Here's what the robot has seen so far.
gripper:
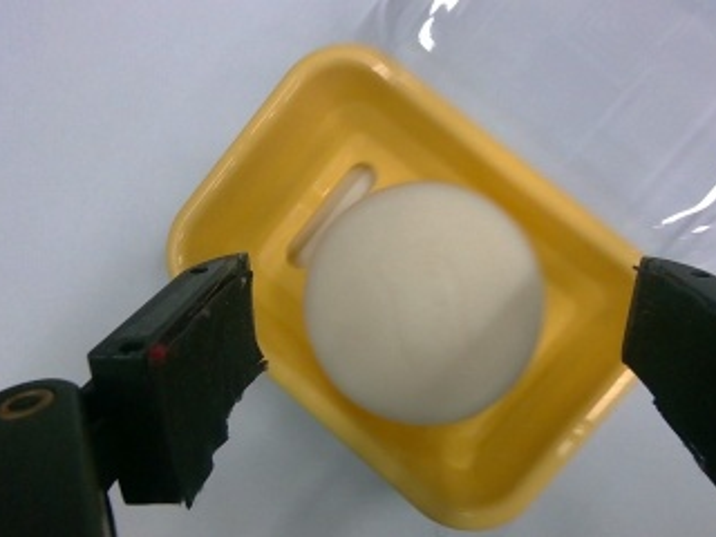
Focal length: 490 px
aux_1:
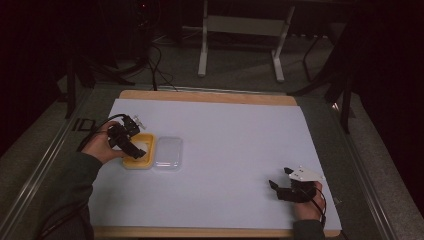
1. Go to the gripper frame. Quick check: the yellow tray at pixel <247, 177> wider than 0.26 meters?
No
